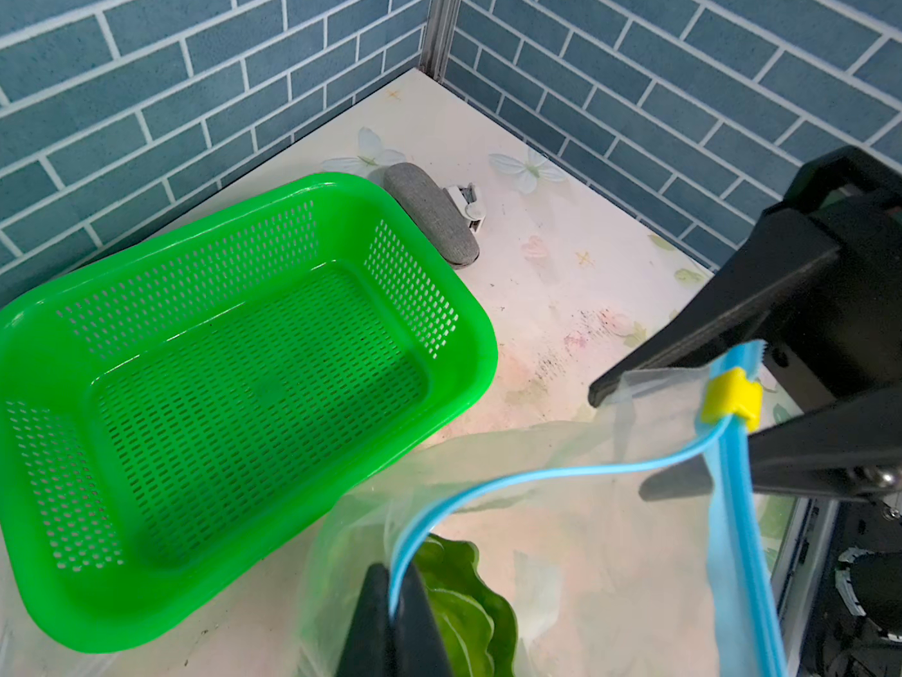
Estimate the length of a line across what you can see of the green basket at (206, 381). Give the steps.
Physical span ≈ 25.9 cm
Edge pixels: (106, 259), (304, 526)
Span in the image = √((304 − 106)² + (526 − 259)²) = 332 px
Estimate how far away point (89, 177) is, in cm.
40.9
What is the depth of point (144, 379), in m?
0.414
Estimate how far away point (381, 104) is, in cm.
64.8
